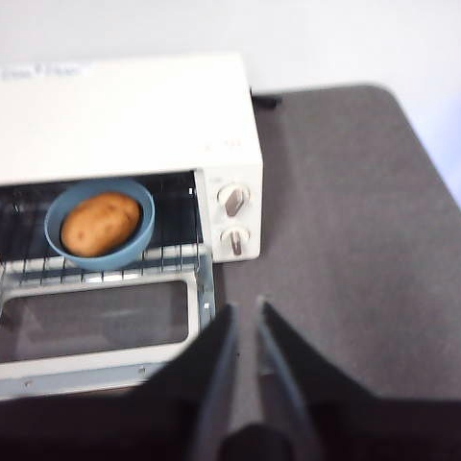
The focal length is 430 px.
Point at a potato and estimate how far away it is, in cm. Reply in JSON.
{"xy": [101, 223], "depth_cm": 49.0}
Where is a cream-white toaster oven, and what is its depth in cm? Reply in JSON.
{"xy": [28, 130], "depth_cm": 47.1}
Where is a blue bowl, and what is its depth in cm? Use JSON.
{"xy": [85, 189], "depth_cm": 51.2}
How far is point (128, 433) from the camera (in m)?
0.05
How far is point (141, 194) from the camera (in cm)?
51.2
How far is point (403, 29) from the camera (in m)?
0.80
